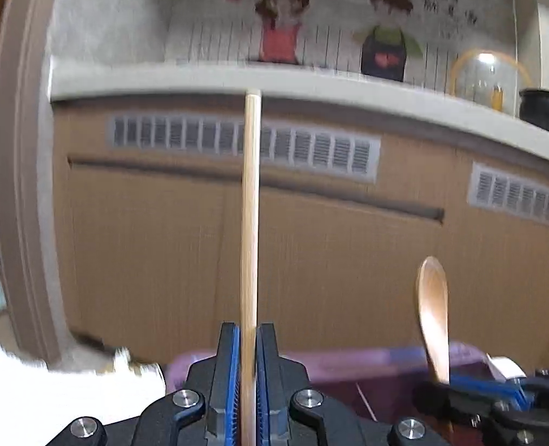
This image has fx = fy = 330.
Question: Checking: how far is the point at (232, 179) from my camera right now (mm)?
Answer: approximately 673 mm

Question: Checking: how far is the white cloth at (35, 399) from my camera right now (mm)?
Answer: approximately 193 mm

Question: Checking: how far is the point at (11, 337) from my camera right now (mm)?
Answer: approximately 867 mm

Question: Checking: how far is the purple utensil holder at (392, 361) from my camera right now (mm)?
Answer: approximately 167 mm

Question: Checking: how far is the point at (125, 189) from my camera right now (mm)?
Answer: approximately 726 mm

